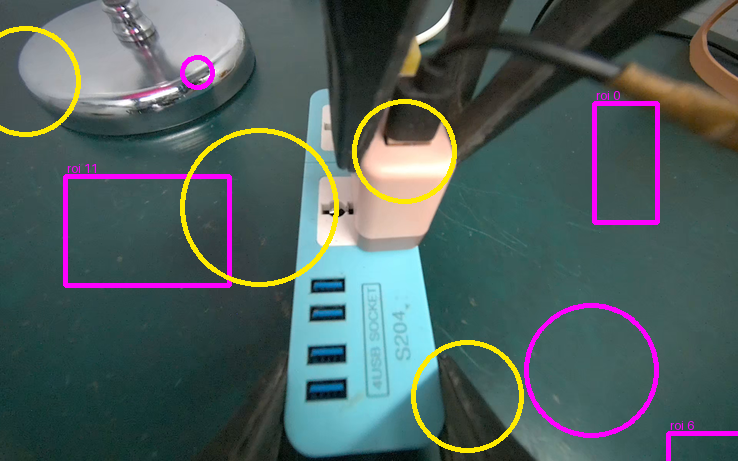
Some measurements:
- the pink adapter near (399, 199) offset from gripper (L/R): 0.4 inches right
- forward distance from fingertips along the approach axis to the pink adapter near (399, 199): 0.4 inches
